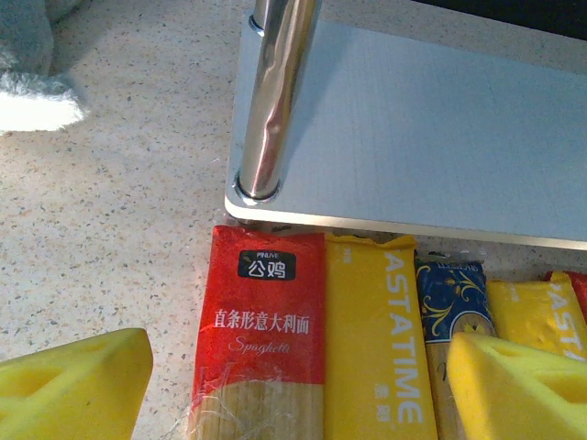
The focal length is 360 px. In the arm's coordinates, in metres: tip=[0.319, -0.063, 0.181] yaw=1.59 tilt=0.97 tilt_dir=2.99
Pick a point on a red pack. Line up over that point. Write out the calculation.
Red pack: at (260, 357)
Where the gripper would land: (243, 380)
Error right in the image ~ 0.009 m
Error up in the image ~ 0.014 m
Image right, in the arm's axes = (cos(yaw), sin(yaw)) = (cos(1.59), sin(1.59)) = (-0.019, 1.000)
Image up, in the arm's axes = (-sin(yaw), cos(yaw)) = (-1.000, -0.019)
Move = error right * image right + error up * image up = 0.009 * (-0.019, 1.000) + 0.014 * (-1.000, -0.019) = (-0.014, 0.009) m
Target = tip + move = (0.319, -0.063) + (-0.014, 0.009) = (0.305, -0.054) m
Length of the move = sqrt((-0.014)**2 + 0.009**2) = 0.017 m
Lined up before the move (within 0.02 m)? 0.017 < 0.02, so yes
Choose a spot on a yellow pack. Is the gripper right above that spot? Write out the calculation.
Yellow pack: at (378, 398)
Where the gripper would land: (243, 380)
Error right in the image ~ 0.087 m
Error up in the image ~ -0.009 m
Image right, in the arm's axes = (cos(yaw), sin(yaw)) = (cos(1.59), sin(1.59)) = (-0.019, 1.000)
Image up, in the arm's axes = (-sin(yaw), cos(yaw)) = (-1.000, -0.019)
Move = error right * image right + error up * image up = 0.087 * (-0.019, 1.000) + (-0.009) * (-1.000, -0.019) = (0.007, 0.087) m
Target = tip + move = (0.319, -0.063) + (0.007, 0.087) = (0.326, 0.024) m
Length of the move = sqrt(0.007**2 + 0.087**2) = 0.087 m
Lined up (within 0.02 m)? 0.087 >= 0.02, so no
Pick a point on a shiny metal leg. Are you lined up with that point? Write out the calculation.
Shiny metal leg: at (288, 20)
Where the gripper would land: (243, 380)
Error right in the image ~ -0.009 m (measured in the arm's xy plane; from this camera angle, the point appears right of the landing spot)
Error up in the image ~ 0.115 m
Image right, in the arm's axes = (cos(yaw), sin(yaw)) = (cos(1.59), sin(1.59)) = (-0.019, 1.000)
Image up, in the arm's axes = (-sin(yaw), cos(yaw)) = (-1.000, -0.019)
Move = error right * image right + error up * image up = -0.009 * (-0.019, 1.000) + 0.115 * (-1.000, -0.019) = (-0.115, -0.011) m
Target = tip + move = (0.319, -0.063) + (-0.115, -0.011) = (0.204, -0.074) m
Length of the move = sqrt((-0.115)**2 + (-0.011)**2) = 0.116 m
Lined up (within 0.02 m)? 0.116 >= 0.02, so no
